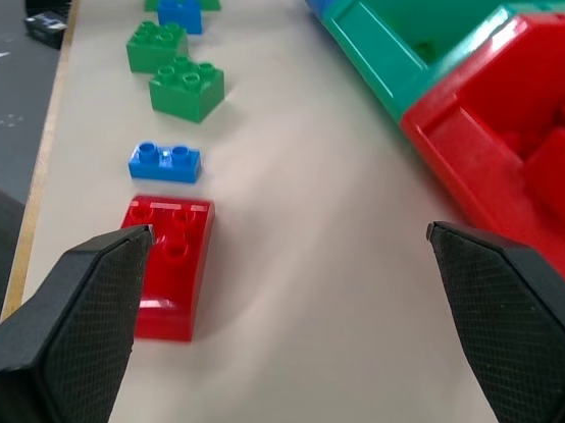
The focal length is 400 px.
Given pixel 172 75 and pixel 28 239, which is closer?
pixel 28 239

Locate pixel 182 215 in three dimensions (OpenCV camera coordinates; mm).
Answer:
(-41, 2, 162)

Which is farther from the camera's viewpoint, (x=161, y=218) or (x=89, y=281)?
(x=161, y=218)

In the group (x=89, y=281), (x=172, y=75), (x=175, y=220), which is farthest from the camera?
(x=172, y=75)

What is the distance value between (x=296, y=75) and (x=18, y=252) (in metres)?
0.197

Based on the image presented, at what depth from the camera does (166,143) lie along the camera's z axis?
219mm

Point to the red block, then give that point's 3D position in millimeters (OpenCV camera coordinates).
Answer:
(167,263), at (-42, 19, 146)

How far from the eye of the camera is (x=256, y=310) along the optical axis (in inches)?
6.02

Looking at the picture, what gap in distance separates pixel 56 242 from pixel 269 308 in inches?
3.77

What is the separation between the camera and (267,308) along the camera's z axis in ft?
0.505

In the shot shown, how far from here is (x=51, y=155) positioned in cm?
20.3

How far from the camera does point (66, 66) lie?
0.256 meters

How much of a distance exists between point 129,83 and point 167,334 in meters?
0.180

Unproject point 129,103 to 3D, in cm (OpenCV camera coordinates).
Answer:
(-9.3, -6.6, 24.1)

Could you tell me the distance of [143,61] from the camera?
256mm

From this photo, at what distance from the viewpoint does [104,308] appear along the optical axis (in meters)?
0.072

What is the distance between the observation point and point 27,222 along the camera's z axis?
0.548ft

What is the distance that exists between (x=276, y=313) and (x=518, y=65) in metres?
0.154
